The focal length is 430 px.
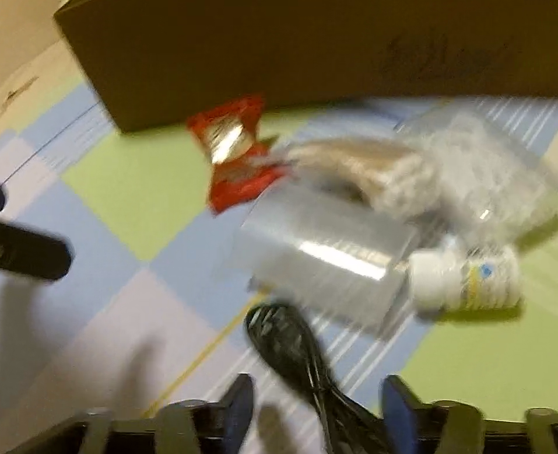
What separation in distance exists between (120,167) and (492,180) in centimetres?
25.3

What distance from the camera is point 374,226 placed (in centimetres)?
19.0

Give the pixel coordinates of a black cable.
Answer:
(317, 379)

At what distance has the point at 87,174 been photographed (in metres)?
0.32

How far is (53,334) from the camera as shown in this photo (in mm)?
227

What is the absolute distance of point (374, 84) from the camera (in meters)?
0.28

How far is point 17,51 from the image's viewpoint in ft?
4.62

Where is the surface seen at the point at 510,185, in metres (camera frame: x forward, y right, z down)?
(0.190, 0.111, -0.023)

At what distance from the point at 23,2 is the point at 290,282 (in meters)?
1.77

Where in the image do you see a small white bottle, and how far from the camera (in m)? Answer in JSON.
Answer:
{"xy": [469, 279], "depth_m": 0.165}

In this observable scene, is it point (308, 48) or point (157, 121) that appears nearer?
point (308, 48)

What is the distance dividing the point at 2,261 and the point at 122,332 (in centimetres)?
9.1

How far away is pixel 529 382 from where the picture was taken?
15.2 centimetres

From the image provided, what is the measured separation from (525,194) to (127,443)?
0.19m

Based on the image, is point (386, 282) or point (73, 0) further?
point (73, 0)

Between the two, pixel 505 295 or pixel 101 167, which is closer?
pixel 505 295

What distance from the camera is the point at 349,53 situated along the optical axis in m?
0.26

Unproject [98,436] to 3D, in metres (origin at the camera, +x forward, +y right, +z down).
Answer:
(0.076, -0.038, 0.041)

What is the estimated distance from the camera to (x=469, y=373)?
16.2 cm
